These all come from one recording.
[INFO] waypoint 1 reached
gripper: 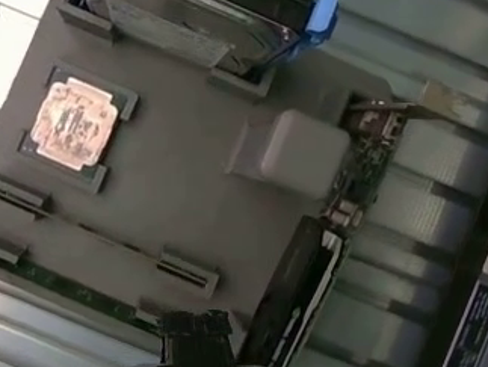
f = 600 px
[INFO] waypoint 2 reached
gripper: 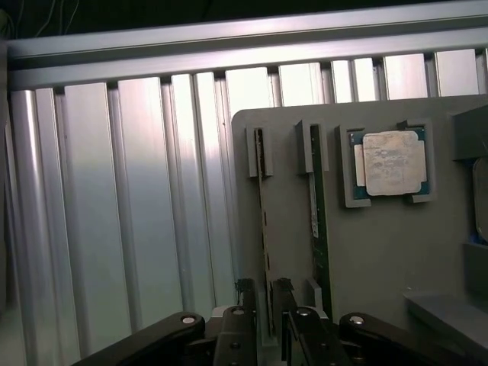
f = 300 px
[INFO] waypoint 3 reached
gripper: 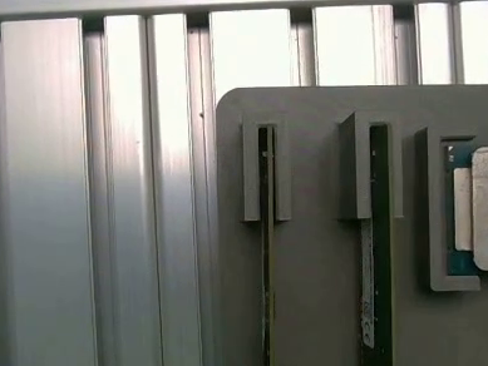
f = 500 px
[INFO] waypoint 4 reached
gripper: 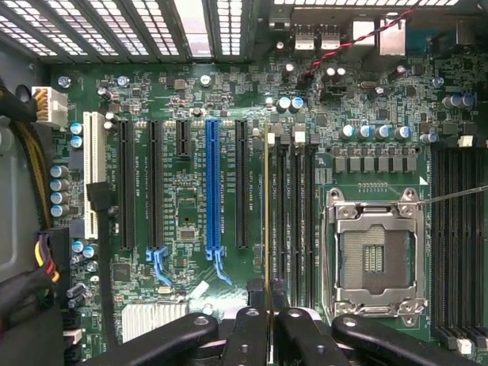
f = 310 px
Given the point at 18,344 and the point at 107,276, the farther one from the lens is the point at 107,276.
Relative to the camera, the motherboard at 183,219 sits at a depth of twenty-three centimetres.
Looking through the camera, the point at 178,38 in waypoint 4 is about nineteen centimetres away.
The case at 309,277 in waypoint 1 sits thirty centimetres from the camera.
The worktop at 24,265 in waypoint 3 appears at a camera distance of eighteen centimetres.
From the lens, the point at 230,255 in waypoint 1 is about thirty-seven centimetres away.
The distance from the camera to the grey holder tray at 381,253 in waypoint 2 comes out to twenty-two centimetres.
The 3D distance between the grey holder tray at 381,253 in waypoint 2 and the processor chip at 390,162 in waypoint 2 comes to seven centimetres.
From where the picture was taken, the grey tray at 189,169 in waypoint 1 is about thirty-six centimetres away.
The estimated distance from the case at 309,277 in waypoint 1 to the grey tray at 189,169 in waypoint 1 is ten centimetres.
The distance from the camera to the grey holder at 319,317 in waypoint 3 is eighteen centimetres.
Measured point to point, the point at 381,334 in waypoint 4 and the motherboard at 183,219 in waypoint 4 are sixteen centimetres apart.
